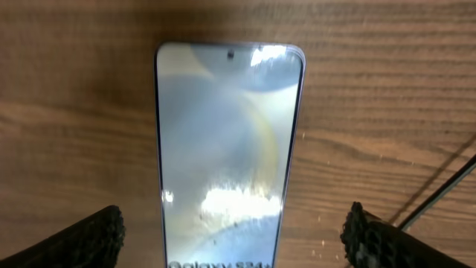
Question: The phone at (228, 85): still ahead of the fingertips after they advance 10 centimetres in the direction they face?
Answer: No.

